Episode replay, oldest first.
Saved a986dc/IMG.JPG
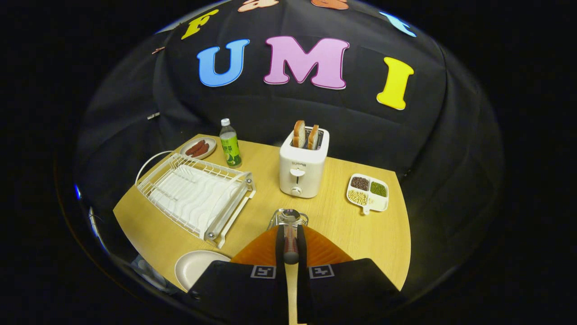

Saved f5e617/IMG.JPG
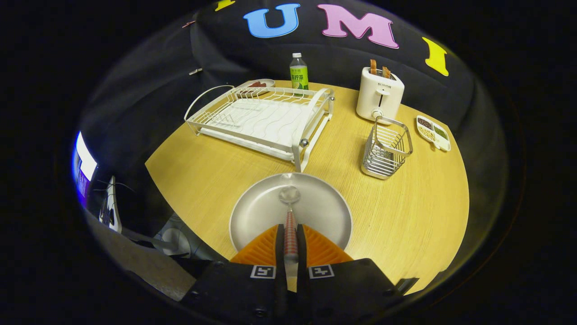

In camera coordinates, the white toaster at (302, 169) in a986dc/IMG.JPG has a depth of 36.6 cm.
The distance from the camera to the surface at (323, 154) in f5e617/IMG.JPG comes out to 31.6 cm.
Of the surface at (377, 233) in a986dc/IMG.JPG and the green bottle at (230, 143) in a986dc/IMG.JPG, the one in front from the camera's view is the surface at (377, 233) in a986dc/IMG.JPG.
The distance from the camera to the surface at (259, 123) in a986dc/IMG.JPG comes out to 69.1 cm.
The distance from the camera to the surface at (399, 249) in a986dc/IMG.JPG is 25.5 cm.
